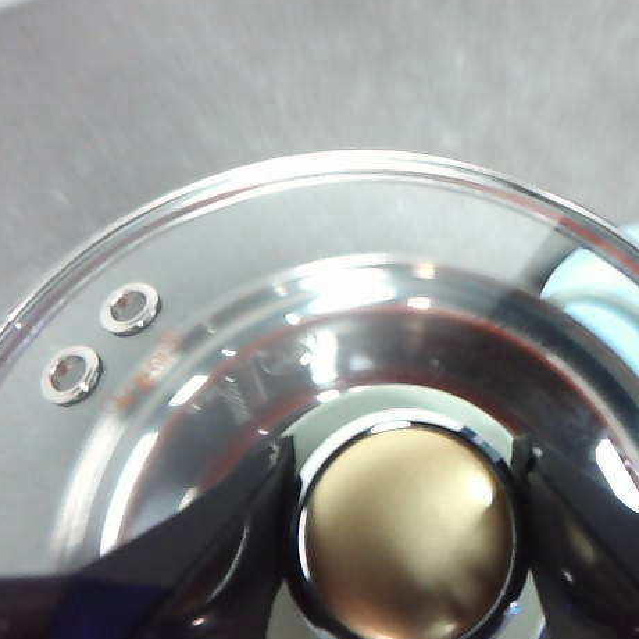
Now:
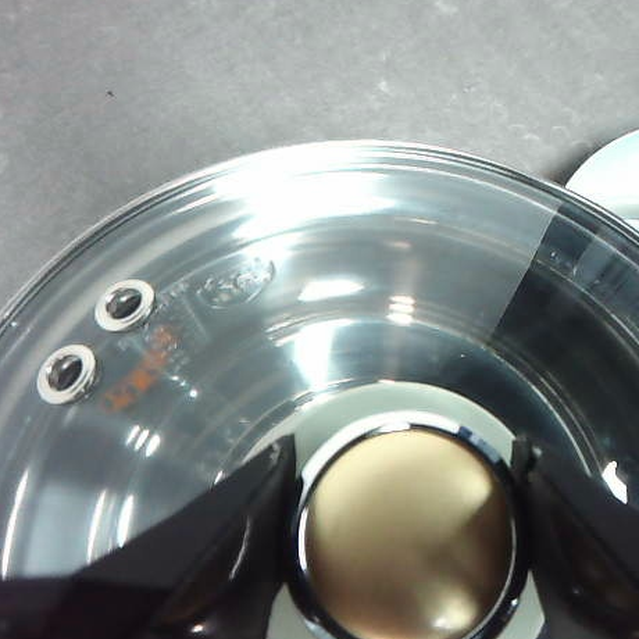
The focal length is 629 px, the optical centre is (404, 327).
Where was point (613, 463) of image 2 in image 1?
hidden
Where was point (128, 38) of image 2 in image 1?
[199, 165]
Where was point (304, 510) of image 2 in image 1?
moved
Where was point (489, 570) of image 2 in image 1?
moved
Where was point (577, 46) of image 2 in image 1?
[560, 167]
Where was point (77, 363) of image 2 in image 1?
moved
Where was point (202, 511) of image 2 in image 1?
on the gripper
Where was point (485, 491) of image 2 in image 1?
moved
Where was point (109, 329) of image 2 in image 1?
moved
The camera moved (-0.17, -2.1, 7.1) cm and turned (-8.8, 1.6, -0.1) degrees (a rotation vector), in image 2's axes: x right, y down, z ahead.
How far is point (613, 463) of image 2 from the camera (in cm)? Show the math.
Match in image 1: hidden, so can't triangulate
Estimated depth ~ 21.9 cm
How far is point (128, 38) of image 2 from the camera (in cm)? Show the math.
Match in image 1: (199, 165)
Lens distortion: small
Without the rotation = (199, 165) rotated by (8.8, -1.6, 0.1) degrees = (168, 54)
Disparity in x = 168 - 128 = 40 px
Pixels from centre = 168 - 404 = -236 px
Depth = (focal length * move right - pixels from centre * move ahead) / disparity = (629 * (-0.17) - (-236) * 7.1) / 40 = (-106.93 - (-1675.6)) / 40 = 1568.67 / 40 = 39.2 cm
